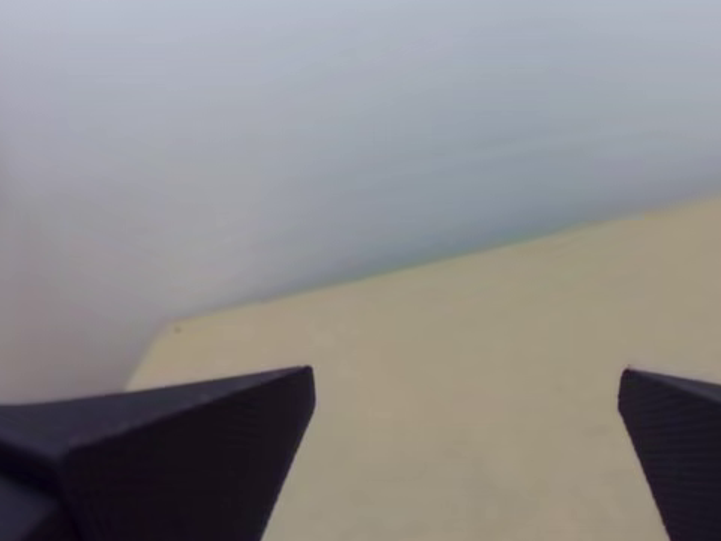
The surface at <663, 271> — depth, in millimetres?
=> 411
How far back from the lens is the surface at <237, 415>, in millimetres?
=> 80
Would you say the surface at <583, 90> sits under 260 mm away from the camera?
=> no
